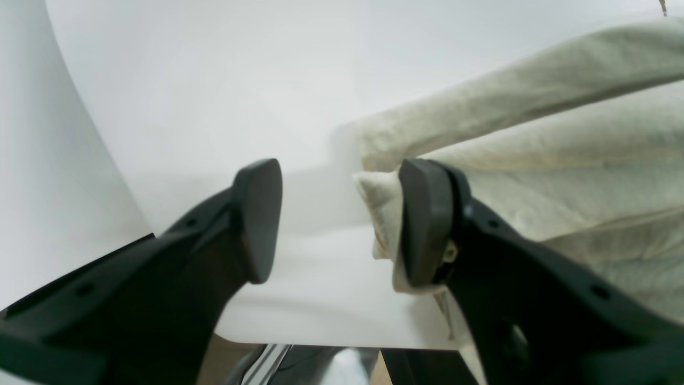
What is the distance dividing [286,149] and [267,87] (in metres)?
0.046

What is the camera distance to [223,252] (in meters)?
0.083

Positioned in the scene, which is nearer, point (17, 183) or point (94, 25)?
point (94, 25)

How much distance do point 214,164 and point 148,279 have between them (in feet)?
0.723

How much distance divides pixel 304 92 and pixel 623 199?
18.4 centimetres

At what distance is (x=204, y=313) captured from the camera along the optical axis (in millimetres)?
78

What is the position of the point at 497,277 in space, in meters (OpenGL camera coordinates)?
(0.038, -0.021, -0.073)

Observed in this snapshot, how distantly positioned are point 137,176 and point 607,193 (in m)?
0.400

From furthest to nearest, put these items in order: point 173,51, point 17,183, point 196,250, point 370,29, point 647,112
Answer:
point 17,183
point 173,51
point 370,29
point 647,112
point 196,250

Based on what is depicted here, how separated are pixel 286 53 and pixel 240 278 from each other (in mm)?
159

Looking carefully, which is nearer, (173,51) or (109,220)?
(173,51)

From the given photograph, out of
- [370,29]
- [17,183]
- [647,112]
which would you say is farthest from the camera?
[17,183]

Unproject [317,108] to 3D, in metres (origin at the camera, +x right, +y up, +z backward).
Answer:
(-0.021, 0.060, -0.200)

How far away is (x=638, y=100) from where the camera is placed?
0.385 ft

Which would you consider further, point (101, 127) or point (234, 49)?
point (101, 127)

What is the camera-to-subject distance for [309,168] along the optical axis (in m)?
0.220

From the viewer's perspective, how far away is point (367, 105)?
0.184 m

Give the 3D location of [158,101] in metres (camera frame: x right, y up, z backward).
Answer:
(-0.172, 0.086, -0.263)

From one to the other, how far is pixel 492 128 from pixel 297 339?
27.2 cm

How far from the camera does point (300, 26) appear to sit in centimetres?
18.4

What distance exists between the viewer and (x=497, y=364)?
0.074 m

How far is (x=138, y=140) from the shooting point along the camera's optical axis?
0.974ft

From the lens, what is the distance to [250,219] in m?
0.090
